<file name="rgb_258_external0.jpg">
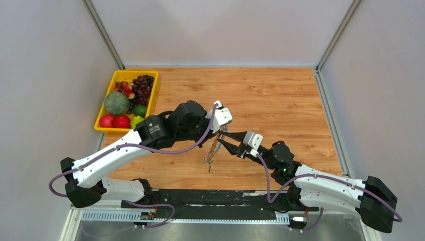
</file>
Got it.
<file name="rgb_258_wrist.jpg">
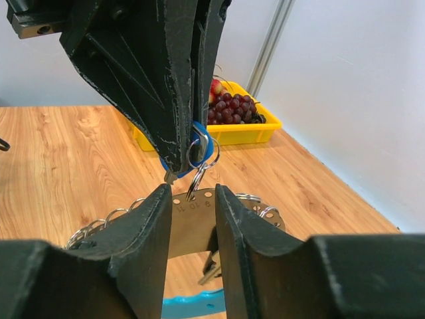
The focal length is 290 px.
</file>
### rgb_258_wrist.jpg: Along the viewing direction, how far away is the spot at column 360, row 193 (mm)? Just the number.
707

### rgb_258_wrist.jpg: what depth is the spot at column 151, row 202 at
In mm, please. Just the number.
115

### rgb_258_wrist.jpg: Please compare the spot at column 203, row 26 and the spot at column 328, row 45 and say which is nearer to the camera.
spot at column 203, row 26

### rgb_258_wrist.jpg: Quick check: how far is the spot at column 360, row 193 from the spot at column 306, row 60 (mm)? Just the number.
376

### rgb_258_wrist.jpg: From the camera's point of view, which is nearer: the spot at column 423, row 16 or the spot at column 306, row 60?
spot at column 423, row 16

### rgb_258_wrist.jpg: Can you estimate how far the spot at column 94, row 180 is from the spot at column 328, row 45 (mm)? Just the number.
649

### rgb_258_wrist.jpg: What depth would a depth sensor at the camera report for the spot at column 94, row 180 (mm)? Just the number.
488

